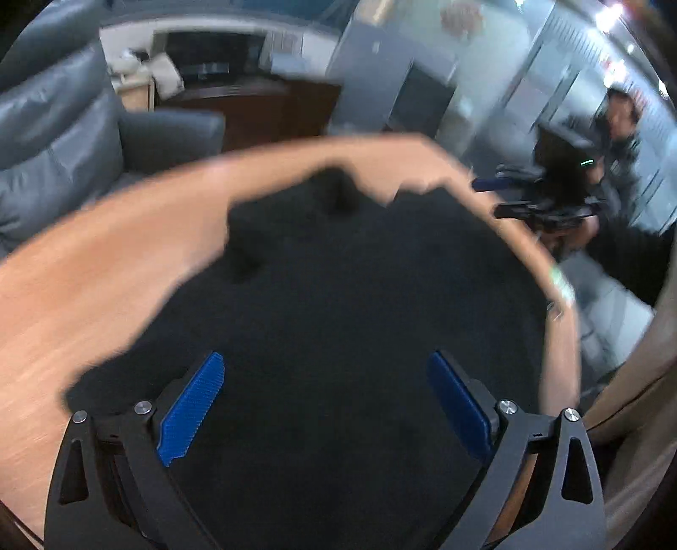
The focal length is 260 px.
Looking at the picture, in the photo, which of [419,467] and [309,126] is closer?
[419,467]

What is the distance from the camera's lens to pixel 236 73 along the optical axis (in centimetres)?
88.5

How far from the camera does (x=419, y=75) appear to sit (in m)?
0.979

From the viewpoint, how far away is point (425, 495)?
122 millimetres

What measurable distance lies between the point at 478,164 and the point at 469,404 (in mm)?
1879

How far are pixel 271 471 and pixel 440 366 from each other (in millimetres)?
116

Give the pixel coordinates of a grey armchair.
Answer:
(64, 140)

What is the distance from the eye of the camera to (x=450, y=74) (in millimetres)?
1181

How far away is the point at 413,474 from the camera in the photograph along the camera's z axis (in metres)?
0.132

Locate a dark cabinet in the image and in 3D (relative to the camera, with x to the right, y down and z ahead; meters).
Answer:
[262,110], at (-0.317, -0.817, 1.037)

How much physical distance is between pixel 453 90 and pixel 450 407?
1.675m

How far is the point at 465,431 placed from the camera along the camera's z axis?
68 millimetres

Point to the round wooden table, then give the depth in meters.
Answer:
(106, 262), 0.169 meters

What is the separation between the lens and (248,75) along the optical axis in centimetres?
93.9

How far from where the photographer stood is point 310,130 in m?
1.452

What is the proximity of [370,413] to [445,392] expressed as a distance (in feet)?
0.292

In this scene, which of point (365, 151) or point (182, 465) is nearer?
point (182, 465)

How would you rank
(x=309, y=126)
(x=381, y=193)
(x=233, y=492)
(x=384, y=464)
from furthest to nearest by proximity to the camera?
(x=309, y=126) → (x=381, y=193) → (x=384, y=464) → (x=233, y=492)

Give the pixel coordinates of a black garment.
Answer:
[351,296]

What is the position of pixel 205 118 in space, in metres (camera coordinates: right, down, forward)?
(-0.329, -0.432, 0.544)

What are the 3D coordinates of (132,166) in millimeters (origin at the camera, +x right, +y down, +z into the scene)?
(-636, -373, 614)
